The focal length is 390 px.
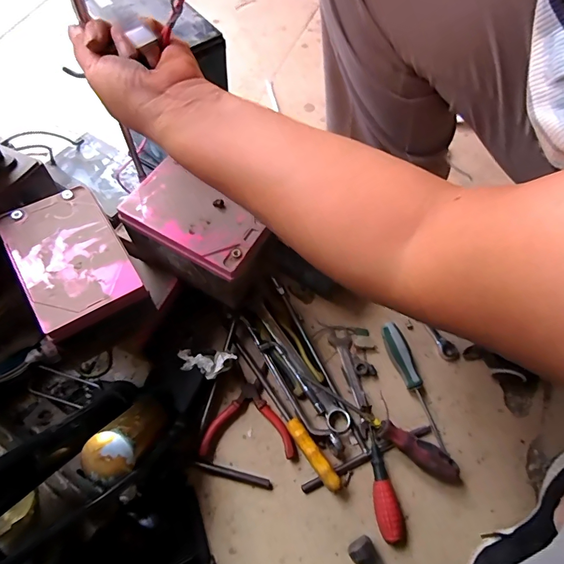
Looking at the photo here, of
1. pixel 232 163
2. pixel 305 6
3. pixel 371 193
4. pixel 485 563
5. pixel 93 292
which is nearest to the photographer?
pixel 371 193

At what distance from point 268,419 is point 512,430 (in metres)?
0.327

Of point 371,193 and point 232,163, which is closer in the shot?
point 371,193

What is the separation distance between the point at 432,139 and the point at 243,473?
451 millimetres

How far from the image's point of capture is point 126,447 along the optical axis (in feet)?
1.165

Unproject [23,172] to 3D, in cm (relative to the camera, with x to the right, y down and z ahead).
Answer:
(-29.3, -12.4, 44.0)

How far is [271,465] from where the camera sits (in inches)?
19.17

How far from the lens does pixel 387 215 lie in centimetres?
21.0

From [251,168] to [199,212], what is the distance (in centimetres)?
18.3

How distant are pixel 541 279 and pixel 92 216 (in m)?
0.402

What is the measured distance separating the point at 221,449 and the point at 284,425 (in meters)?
0.086

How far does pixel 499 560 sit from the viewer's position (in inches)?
16.21

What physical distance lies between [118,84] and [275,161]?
0.443ft

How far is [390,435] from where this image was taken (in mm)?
481

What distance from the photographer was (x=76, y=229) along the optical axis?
39.6 cm

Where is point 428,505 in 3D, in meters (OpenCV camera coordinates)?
(0.175, 0.266, 0.463)

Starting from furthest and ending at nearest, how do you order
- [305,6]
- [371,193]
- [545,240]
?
[305,6]
[371,193]
[545,240]

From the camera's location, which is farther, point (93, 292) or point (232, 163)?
point (93, 292)

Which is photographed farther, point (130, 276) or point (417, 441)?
point (417, 441)

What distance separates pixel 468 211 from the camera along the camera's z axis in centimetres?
18.4

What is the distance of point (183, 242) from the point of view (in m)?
0.400

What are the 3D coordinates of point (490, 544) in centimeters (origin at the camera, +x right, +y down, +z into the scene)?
(23.4, 29.5, 43.6)

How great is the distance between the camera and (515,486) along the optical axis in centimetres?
48.0
